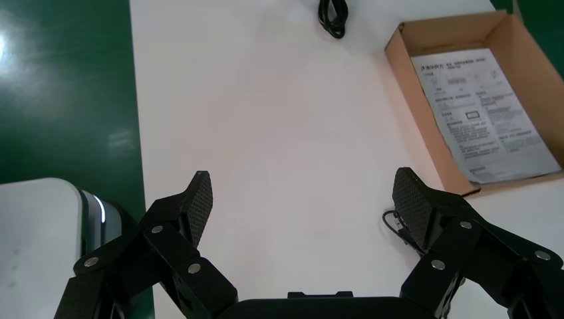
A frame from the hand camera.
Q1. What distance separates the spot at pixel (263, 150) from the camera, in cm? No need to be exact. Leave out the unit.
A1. 36

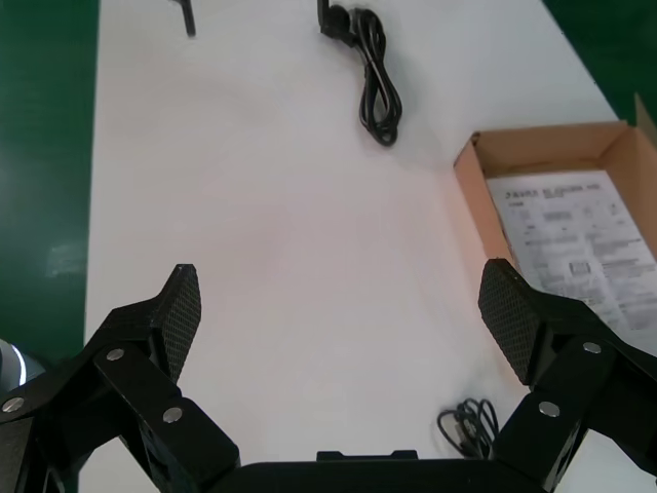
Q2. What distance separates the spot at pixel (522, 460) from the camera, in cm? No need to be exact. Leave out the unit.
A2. 7

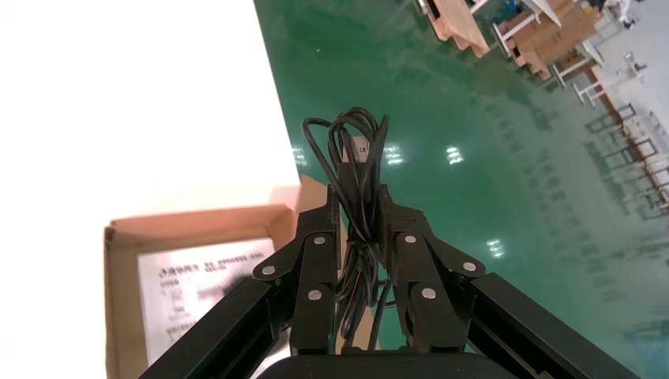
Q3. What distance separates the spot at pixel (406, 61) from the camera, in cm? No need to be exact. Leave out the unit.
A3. 226

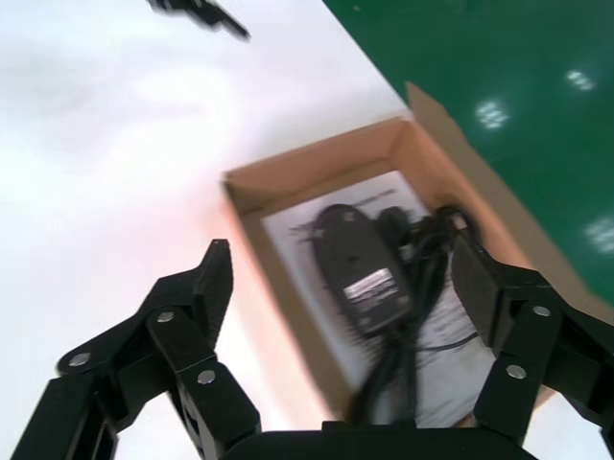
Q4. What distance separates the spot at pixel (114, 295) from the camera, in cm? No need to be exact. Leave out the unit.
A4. 31

